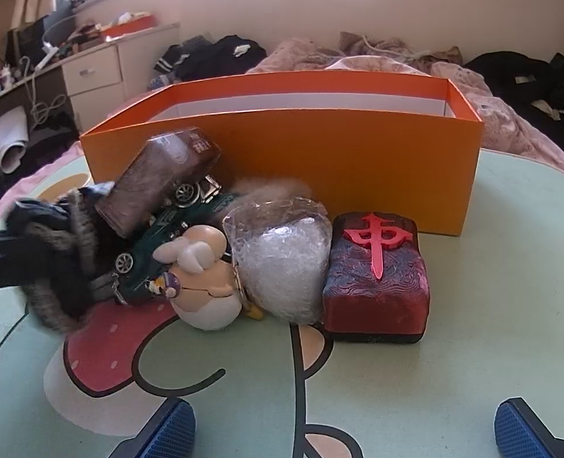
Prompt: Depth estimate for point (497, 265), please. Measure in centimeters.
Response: 15.7

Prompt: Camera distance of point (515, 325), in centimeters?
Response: 12.4

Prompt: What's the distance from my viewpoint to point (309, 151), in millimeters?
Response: 179

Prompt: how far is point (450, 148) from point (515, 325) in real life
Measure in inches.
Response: 3.5

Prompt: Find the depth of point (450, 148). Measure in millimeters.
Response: 156

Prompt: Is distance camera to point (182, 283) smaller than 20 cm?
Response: yes

